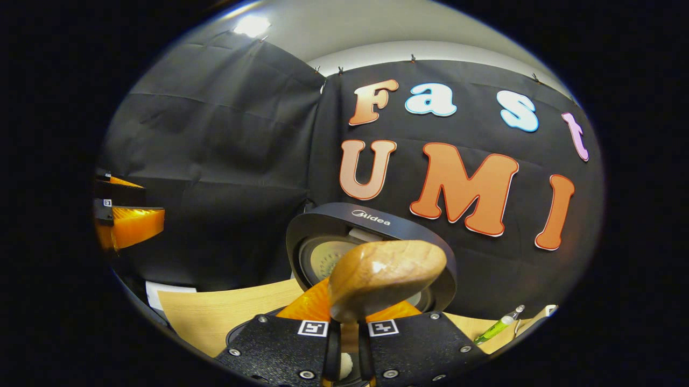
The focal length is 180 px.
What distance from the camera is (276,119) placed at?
0.863 m

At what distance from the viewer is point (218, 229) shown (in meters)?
0.688

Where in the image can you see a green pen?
(498, 325)

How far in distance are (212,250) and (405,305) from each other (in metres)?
0.925

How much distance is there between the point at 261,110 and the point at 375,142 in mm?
691

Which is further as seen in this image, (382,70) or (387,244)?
(382,70)

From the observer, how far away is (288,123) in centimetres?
89.0

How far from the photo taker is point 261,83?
0.717 meters

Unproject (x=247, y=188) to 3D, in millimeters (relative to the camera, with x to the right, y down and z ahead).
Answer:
(-534, -51, 835)

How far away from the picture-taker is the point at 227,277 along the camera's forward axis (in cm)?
69.4

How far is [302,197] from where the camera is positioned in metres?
1.012

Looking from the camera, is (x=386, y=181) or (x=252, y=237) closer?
(x=386, y=181)

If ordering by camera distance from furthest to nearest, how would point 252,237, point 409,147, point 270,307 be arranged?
point 252,237, point 409,147, point 270,307

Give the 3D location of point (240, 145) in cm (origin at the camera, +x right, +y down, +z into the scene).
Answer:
(-56.3, -31.4, 75.9)

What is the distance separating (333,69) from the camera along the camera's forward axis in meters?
0.941

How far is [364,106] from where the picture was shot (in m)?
0.763

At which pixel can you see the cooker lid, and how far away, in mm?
(371,226), 133 mm

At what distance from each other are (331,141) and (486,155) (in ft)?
2.389

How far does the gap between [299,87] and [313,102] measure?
0.528 feet
